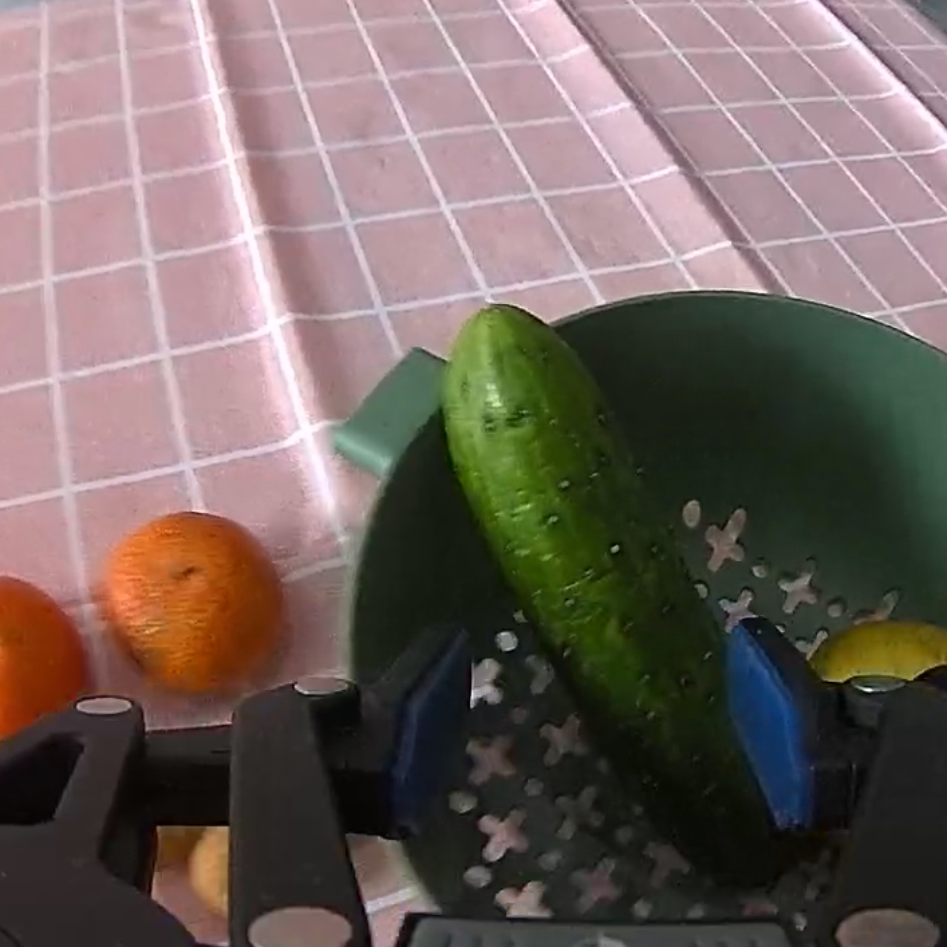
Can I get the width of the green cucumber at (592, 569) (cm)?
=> 3.5cm.
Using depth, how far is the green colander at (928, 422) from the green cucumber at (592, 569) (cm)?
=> 11.7cm.
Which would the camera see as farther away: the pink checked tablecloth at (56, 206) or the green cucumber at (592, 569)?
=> The pink checked tablecloth.
